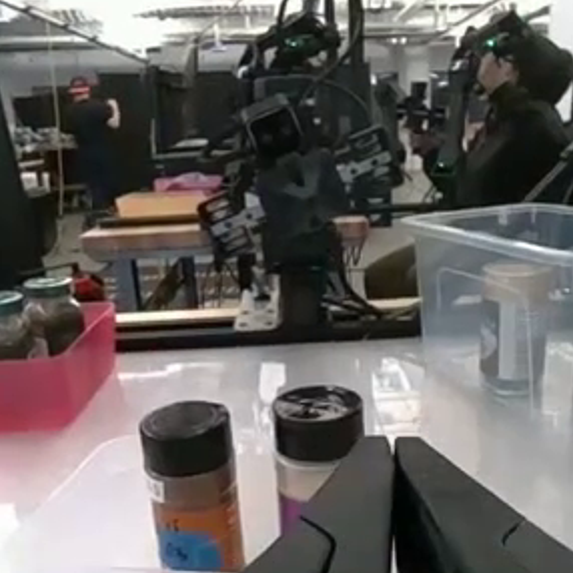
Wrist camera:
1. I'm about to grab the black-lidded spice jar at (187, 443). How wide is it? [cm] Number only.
4.1
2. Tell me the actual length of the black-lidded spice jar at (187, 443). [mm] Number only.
83
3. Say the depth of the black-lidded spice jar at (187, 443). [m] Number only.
0.307
